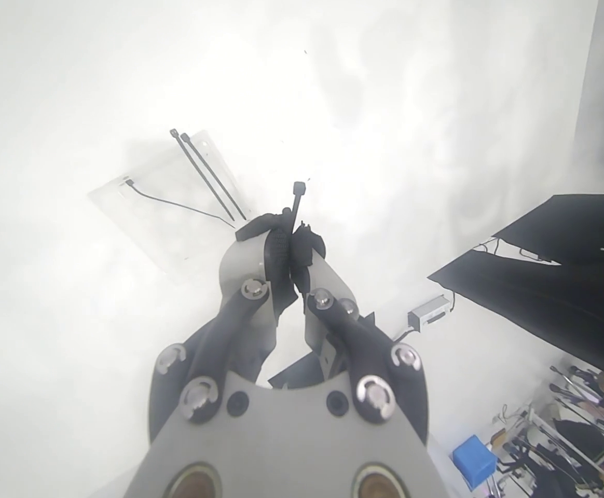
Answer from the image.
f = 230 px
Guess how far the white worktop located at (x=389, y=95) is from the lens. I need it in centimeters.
24.8 centimeters.
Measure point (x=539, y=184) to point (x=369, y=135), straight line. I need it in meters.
0.349 meters.
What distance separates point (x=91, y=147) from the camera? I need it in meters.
0.173 meters.
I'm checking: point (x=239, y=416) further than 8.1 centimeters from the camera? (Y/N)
N.
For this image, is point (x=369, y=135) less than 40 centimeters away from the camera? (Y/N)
Y.
